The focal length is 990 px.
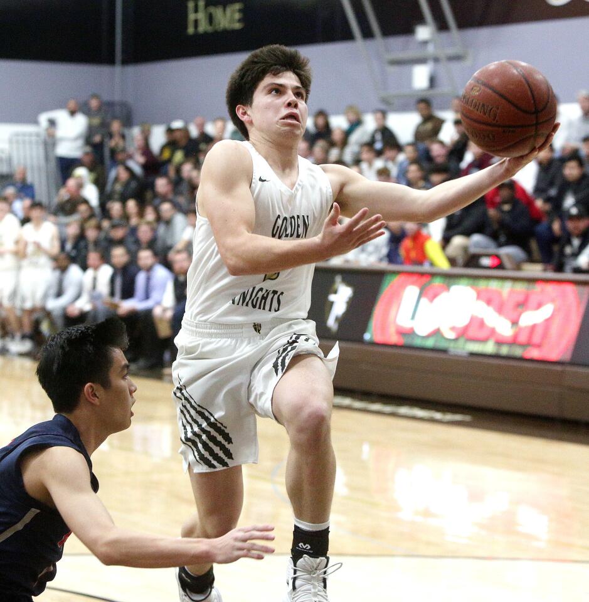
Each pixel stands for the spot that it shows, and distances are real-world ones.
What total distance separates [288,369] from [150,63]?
1633 cm

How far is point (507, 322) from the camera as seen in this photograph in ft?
26.3

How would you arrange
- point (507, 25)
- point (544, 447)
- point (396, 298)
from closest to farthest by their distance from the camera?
point (544, 447)
point (396, 298)
point (507, 25)

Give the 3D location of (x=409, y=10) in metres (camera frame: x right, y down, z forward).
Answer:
(1.64, -4.16, 14.22)

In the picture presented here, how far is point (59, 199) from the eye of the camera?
1490 cm

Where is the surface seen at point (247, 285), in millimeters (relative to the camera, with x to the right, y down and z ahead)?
(-161, -52, 3389)

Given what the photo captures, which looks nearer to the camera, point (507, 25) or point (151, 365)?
point (151, 365)

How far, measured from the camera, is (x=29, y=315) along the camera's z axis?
12.6m

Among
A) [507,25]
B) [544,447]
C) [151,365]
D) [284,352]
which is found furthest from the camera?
[507,25]

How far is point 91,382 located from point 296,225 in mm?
1033

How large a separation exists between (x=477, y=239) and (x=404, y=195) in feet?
19.6

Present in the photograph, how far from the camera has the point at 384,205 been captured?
356 centimetres

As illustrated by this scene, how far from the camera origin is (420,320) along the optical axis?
27.9ft

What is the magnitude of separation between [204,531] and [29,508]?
3.27 ft

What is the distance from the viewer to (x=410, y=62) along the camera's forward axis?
14273mm

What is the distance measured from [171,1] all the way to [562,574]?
617 inches

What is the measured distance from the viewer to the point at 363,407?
337 inches

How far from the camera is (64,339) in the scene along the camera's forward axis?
2693 millimetres

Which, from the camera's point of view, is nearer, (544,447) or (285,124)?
(285,124)

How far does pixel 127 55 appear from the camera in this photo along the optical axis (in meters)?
19.1

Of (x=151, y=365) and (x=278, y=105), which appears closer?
(x=278, y=105)

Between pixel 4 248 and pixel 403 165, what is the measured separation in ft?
17.5

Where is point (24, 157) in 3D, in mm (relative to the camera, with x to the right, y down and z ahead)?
(-4833, -2562, 17750)
